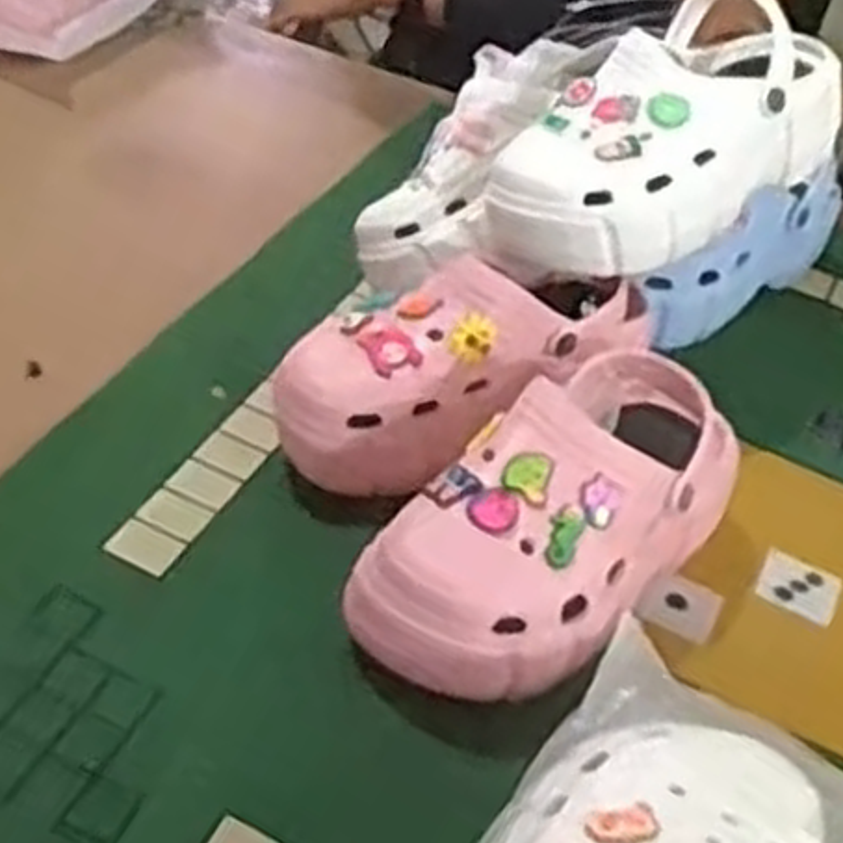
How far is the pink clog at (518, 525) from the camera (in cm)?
72.3
